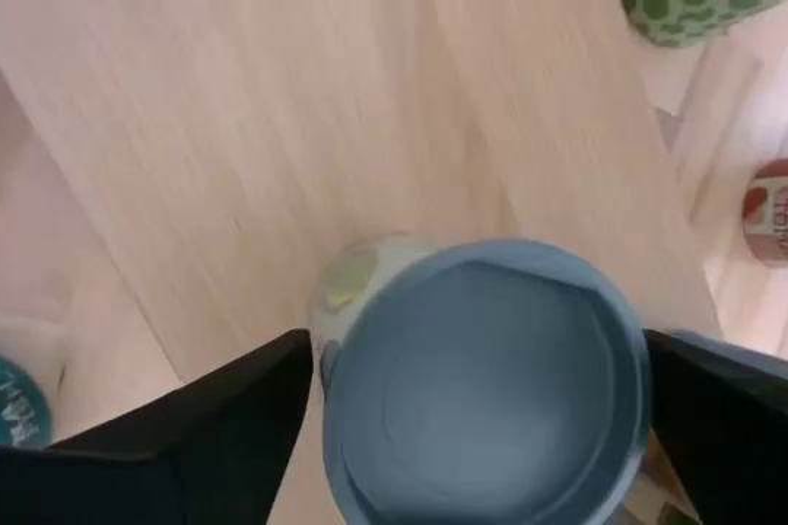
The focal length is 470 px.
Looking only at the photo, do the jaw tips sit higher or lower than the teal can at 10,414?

Higher.

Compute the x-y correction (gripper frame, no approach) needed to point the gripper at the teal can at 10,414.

Left by 0.154 m; down by 0.047 m.

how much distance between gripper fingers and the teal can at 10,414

Roughly 0.164 m.

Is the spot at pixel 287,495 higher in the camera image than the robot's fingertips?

No.

